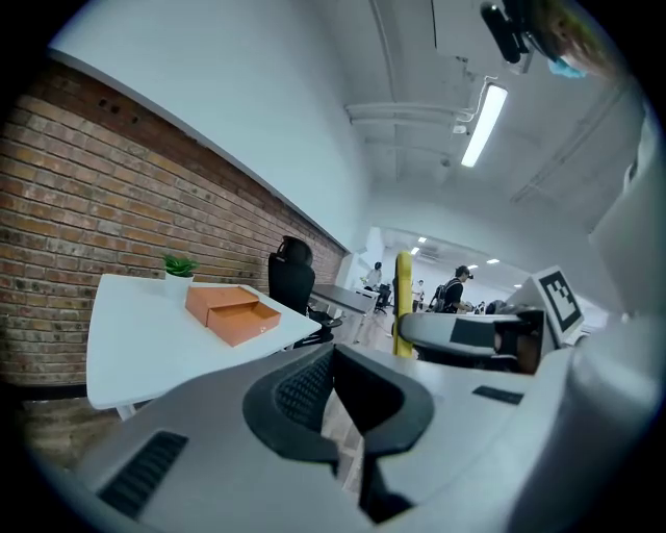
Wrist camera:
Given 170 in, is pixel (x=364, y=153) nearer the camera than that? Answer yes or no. Yes.
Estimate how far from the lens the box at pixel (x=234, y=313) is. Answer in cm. 52.4 cm.
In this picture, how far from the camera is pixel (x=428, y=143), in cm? 175.6 cm.
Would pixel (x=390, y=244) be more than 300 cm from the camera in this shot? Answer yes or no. Yes.
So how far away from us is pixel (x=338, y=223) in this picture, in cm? 213.3 cm.
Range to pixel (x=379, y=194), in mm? 3076 mm.
